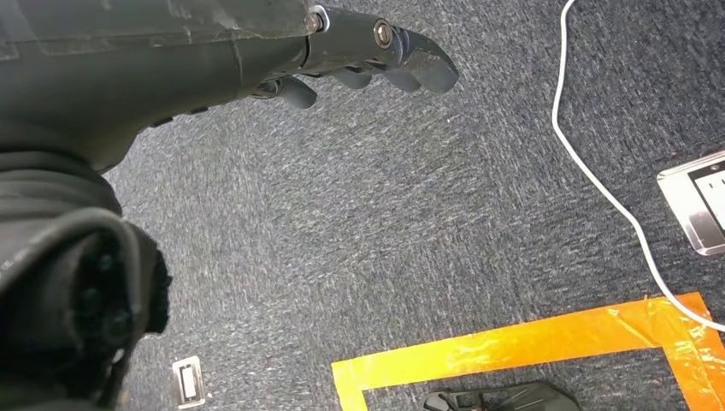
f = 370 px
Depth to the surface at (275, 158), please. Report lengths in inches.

Looks like 32.8 in.

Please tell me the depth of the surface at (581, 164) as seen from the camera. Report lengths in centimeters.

50.5 cm or so.

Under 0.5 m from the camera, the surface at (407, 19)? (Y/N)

N

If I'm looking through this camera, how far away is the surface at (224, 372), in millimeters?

854 mm, roughly.

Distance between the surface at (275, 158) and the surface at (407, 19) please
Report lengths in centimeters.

40.0 cm or so.

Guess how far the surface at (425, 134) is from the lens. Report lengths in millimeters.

Estimated at 642 mm.

